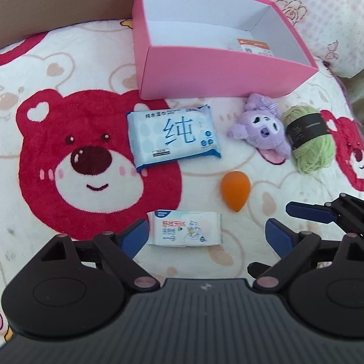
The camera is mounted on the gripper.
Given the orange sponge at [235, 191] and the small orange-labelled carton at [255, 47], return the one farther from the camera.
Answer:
The small orange-labelled carton
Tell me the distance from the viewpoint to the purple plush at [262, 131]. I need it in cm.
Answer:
31.0 centimeters
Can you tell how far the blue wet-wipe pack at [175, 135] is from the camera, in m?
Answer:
0.272 meters
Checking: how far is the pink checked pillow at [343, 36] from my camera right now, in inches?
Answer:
16.2 inches
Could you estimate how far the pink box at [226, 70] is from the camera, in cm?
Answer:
25.8 centimeters
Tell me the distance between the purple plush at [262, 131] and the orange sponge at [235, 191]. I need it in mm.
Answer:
107 millimeters
